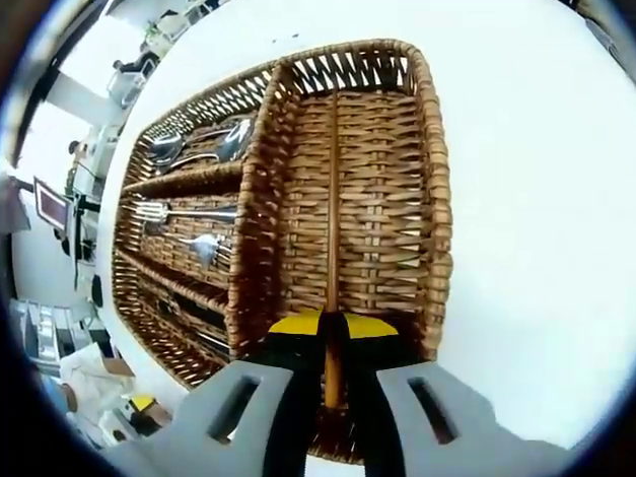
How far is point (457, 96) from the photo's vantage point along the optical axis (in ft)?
0.373

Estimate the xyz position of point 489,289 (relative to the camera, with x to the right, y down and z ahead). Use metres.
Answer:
(0.105, 0.034, 0.100)

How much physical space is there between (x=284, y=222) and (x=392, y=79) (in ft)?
0.410

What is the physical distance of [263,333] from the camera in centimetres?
12.4

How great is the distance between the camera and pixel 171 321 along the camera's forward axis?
184mm

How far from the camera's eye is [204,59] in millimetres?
267

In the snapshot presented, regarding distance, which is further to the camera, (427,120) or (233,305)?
(233,305)

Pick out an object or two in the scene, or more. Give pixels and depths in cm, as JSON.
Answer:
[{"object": "thin wooden stick", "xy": [335, 197], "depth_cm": 12.7}, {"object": "basket", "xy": [434, 197], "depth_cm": 6.9}]

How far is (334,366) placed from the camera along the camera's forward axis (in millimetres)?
105

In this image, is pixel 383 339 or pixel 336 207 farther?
pixel 336 207

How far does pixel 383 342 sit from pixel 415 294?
4.0 centimetres

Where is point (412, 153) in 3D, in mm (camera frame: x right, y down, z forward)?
(57, -50, 114)

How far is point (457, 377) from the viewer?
0.099 meters

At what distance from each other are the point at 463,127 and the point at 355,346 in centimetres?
15.4

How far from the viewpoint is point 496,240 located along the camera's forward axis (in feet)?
0.330

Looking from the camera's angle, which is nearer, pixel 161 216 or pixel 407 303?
pixel 407 303

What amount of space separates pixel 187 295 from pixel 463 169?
19.6 centimetres

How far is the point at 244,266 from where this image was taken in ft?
0.348
